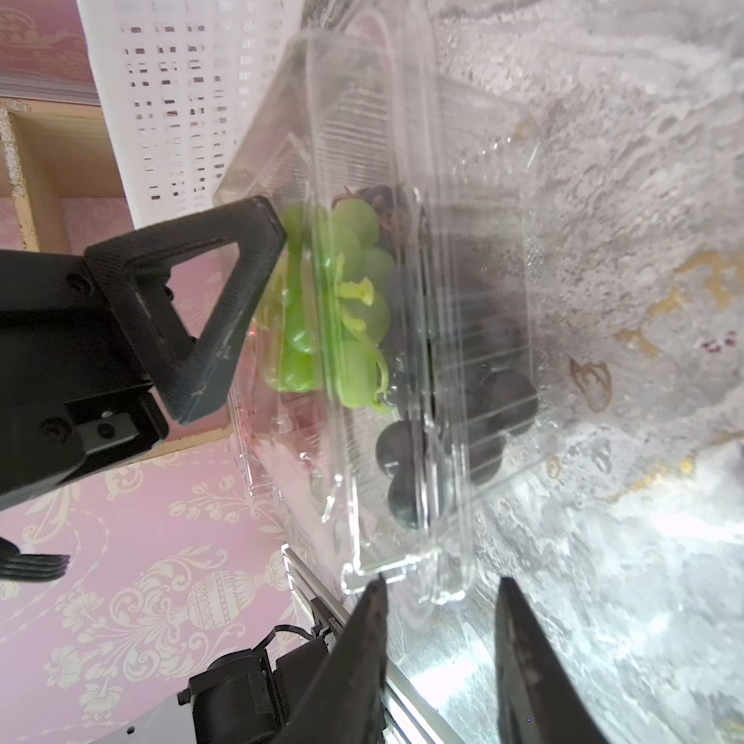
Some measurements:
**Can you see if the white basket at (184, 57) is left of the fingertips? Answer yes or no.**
Yes.

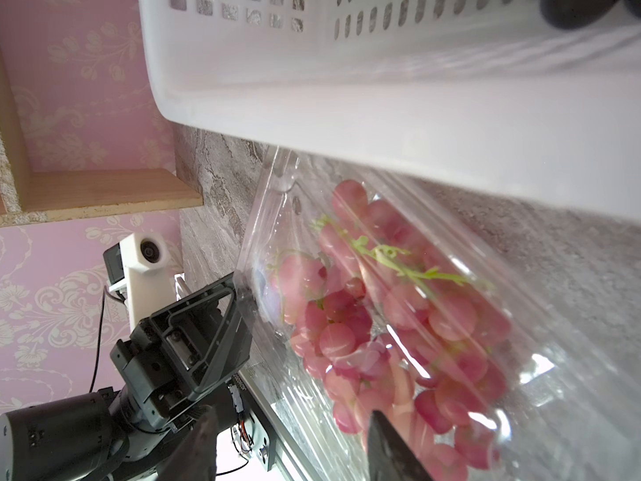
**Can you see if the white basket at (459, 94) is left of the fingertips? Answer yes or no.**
No.

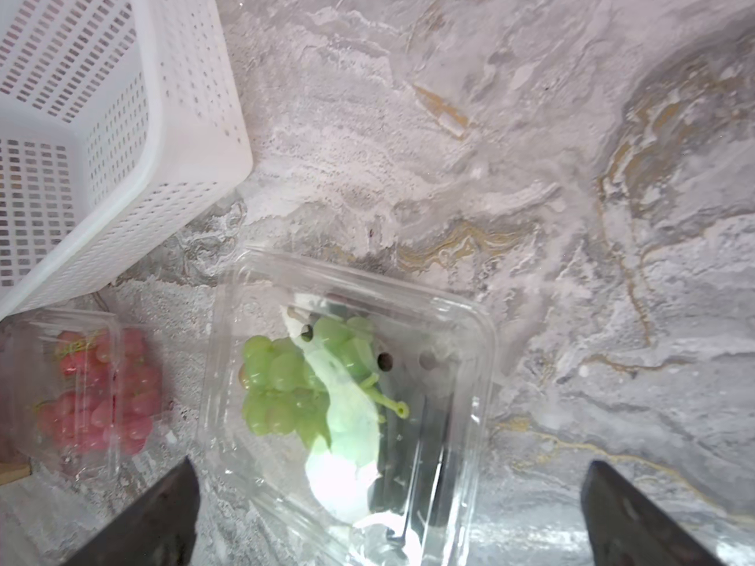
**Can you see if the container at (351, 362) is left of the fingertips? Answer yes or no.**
Yes.

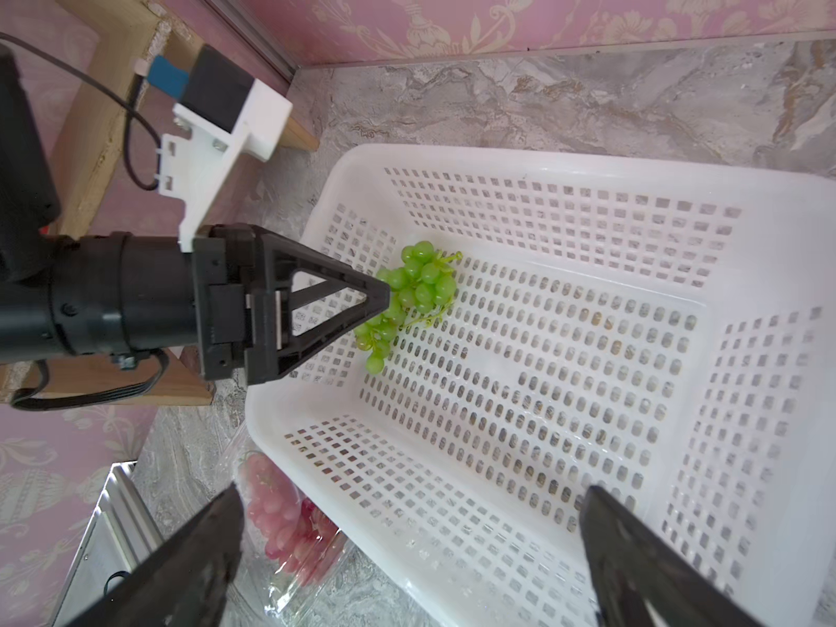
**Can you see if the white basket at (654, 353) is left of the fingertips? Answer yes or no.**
No.

